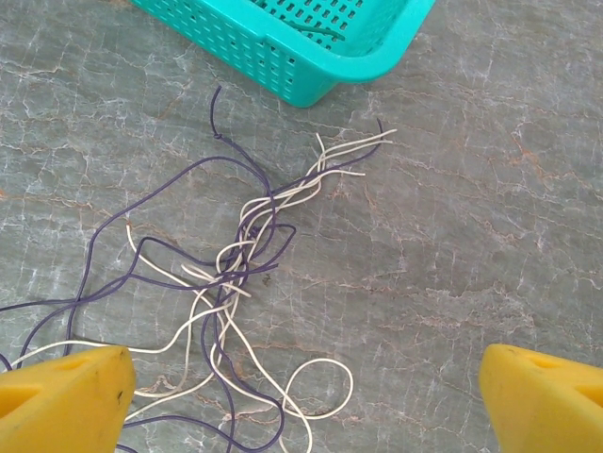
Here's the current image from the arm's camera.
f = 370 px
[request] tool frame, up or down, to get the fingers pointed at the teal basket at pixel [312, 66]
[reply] In gripper coordinates, pointing straight at the teal basket at pixel [312, 66] requires the gripper to move up.
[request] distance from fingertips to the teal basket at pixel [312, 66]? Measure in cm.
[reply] Around 14.4 centimeters to the teal basket at pixel [312, 66].
